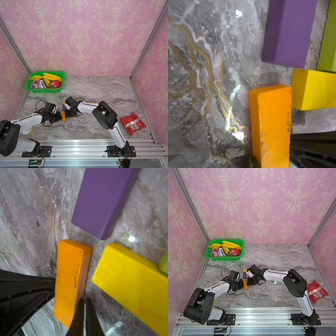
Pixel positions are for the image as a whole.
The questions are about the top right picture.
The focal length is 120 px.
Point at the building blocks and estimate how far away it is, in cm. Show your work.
Pixel: (318, 89)
Edges: (315, 109), (320, 71)
Span in the image = √((320 - 315)² + (109 - 71)²) = 38 px
Real span ≈ 3.0 cm
Depth = focal length × real span / span in the image = 120 × 3.0 / 38 = 9.5 cm
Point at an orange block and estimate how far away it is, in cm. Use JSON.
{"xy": [270, 134], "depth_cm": 8.4}
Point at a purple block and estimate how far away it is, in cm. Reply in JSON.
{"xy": [288, 26], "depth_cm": 7.1}
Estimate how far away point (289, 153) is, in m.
0.105
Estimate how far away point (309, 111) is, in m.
0.125
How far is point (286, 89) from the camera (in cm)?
8.3
